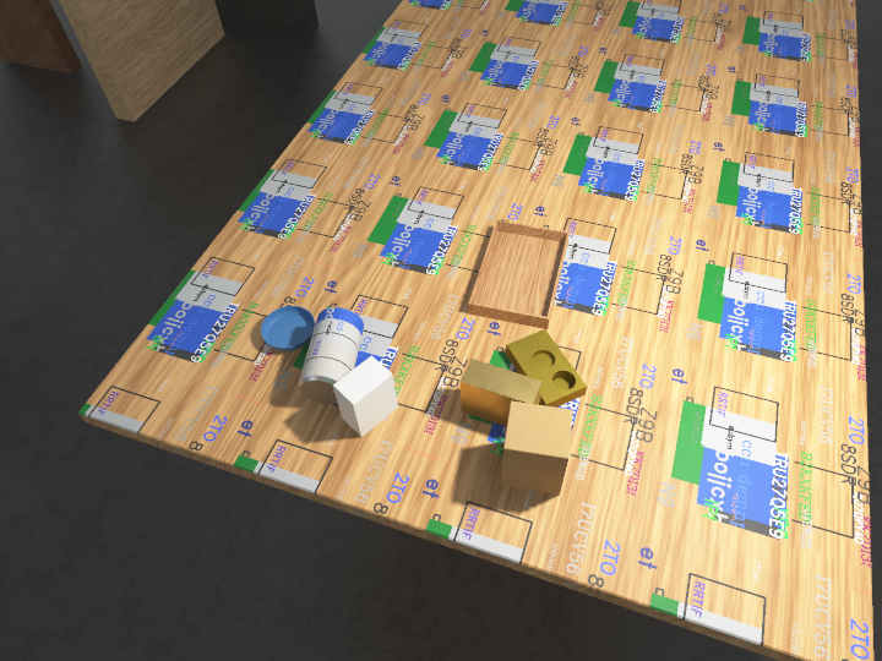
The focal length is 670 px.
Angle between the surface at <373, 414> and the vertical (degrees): 0 degrees
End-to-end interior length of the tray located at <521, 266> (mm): 174 mm
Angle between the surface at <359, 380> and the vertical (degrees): 90 degrees
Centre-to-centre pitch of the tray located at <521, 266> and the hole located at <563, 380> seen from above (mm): 208 mm
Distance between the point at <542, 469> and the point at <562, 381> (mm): 174 mm
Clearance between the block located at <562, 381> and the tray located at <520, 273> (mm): 16 mm
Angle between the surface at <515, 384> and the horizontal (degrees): 0 degrees
